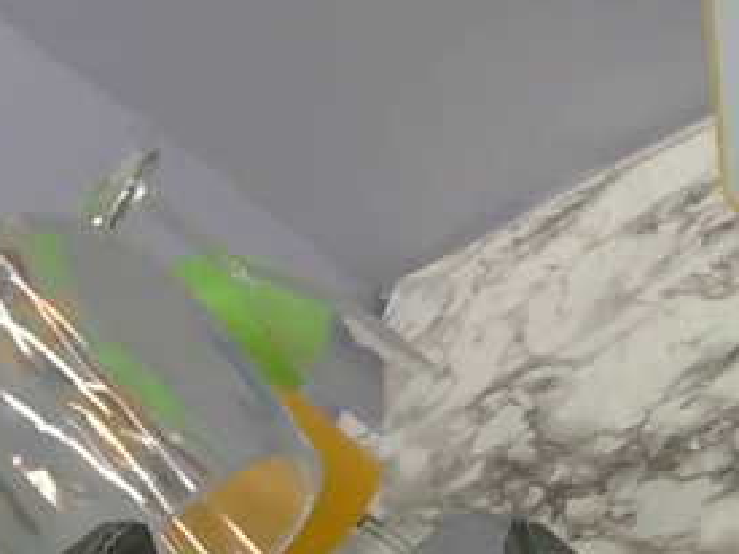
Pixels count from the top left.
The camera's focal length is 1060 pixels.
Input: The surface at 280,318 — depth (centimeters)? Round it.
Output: 66 centimeters
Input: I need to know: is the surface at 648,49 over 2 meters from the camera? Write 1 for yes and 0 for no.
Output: 0
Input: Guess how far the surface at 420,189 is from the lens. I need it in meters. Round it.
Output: 1.03 meters
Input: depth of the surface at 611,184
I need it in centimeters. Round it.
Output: 90 centimeters
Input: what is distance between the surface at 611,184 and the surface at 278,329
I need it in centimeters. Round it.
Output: 37 centimeters
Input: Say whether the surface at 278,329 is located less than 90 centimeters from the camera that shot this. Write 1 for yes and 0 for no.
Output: 1
